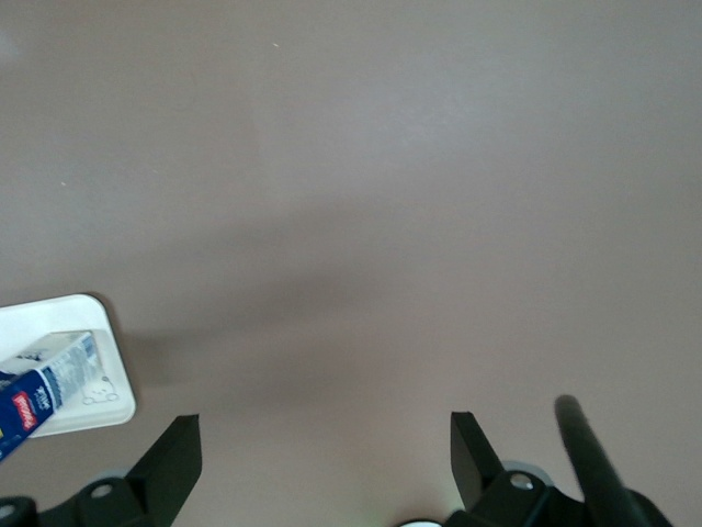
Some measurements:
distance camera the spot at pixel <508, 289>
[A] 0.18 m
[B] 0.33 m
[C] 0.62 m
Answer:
[C] 0.62 m
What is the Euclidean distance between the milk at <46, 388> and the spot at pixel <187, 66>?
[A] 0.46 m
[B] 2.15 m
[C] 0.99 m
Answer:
[A] 0.46 m
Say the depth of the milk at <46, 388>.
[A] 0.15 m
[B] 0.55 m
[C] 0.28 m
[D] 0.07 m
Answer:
[B] 0.55 m
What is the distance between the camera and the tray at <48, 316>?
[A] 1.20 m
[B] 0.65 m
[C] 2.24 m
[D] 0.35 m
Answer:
[B] 0.65 m
